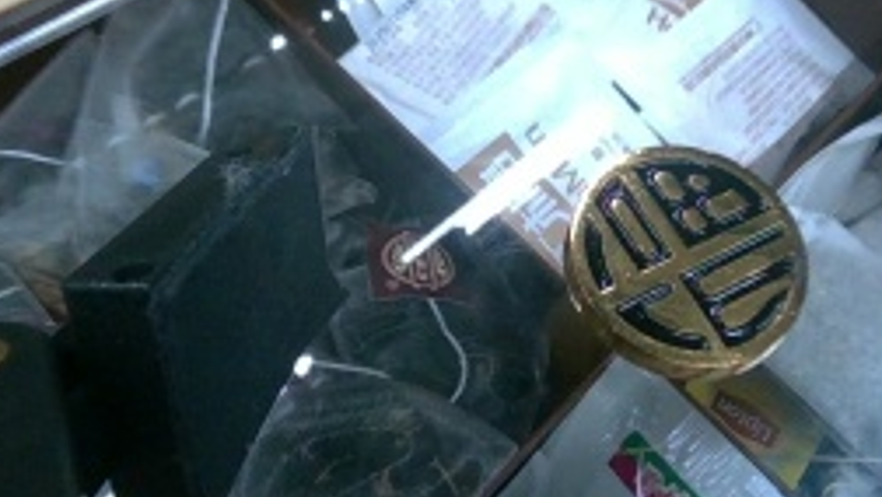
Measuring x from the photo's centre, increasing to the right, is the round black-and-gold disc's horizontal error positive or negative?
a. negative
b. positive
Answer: b. positive
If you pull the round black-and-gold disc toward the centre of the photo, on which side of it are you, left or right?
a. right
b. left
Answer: b. left
